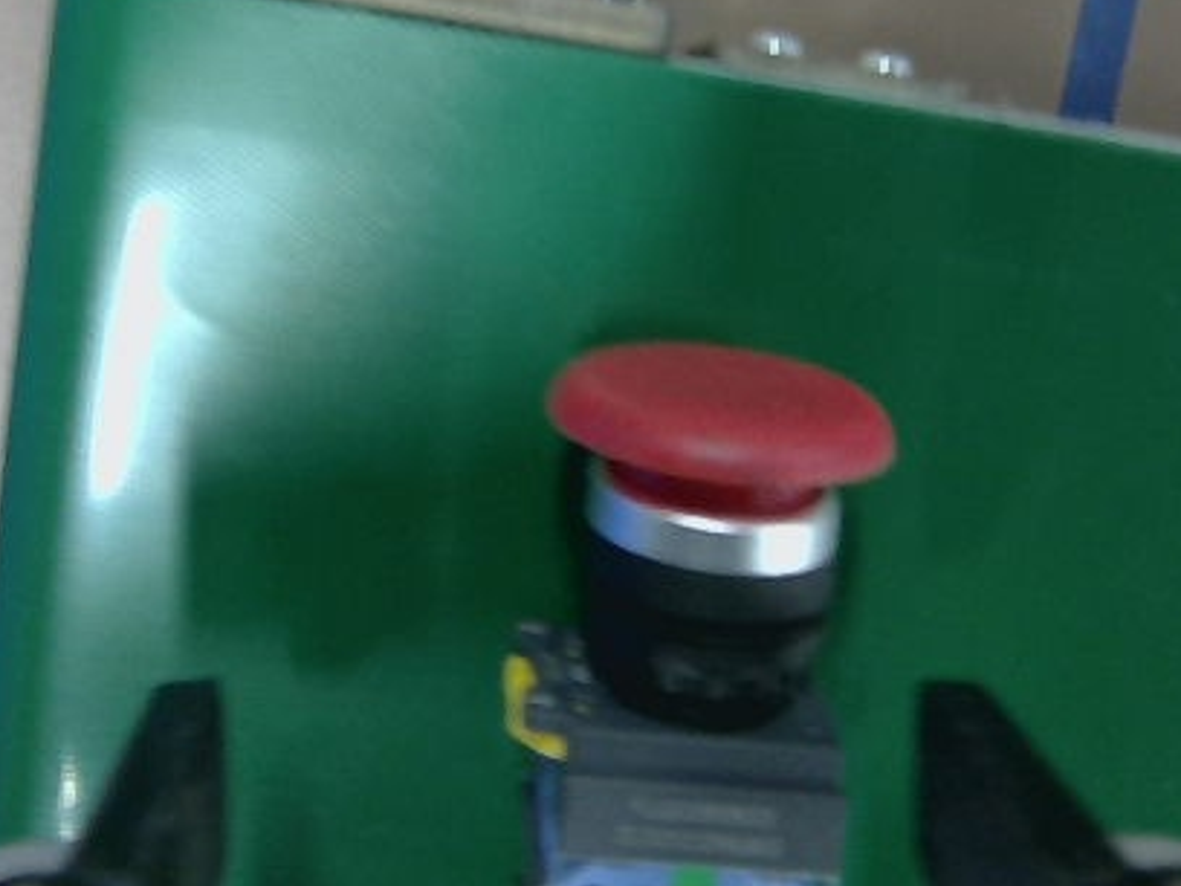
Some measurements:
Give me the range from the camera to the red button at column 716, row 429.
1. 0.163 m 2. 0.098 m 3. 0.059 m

1

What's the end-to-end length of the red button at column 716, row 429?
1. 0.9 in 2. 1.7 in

2

